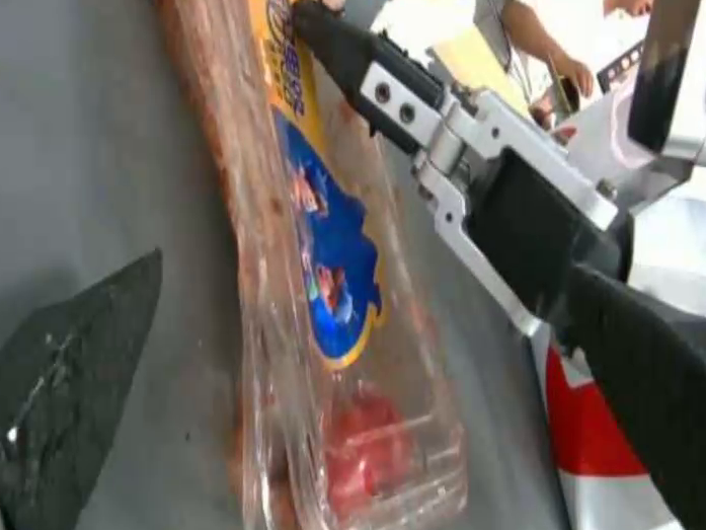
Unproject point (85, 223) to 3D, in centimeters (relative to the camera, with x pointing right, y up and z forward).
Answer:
(-7.4, 0.9, 13.2)

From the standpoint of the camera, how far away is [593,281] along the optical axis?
0.114 meters

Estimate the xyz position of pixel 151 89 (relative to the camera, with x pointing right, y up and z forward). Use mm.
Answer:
(-71, 46, 171)

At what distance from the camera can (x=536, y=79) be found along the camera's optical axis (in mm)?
1826

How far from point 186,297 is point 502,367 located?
236mm

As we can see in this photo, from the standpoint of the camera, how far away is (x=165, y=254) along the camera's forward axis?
15.0cm

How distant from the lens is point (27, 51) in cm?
13.7

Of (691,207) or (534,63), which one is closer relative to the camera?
(691,207)

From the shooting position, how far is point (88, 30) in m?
0.158

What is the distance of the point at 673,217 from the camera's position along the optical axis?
0.509 feet

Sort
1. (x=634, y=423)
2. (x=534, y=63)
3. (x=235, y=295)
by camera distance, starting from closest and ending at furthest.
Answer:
(x=634, y=423) < (x=235, y=295) < (x=534, y=63)

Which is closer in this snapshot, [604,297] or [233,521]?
[604,297]

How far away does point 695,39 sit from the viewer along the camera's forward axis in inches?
5.74

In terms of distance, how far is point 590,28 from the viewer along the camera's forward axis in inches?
79.28

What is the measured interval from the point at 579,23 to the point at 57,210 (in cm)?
220.0

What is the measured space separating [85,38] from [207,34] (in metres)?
0.043

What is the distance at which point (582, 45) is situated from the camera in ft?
6.531

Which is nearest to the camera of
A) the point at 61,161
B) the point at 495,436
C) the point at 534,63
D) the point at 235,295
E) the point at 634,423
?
the point at 634,423

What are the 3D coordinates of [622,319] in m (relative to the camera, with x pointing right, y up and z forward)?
(0.054, -0.008, 0.103)

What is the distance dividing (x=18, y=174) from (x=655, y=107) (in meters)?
0.189

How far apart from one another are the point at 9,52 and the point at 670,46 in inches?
7.69

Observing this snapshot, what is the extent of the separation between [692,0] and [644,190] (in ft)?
0.138
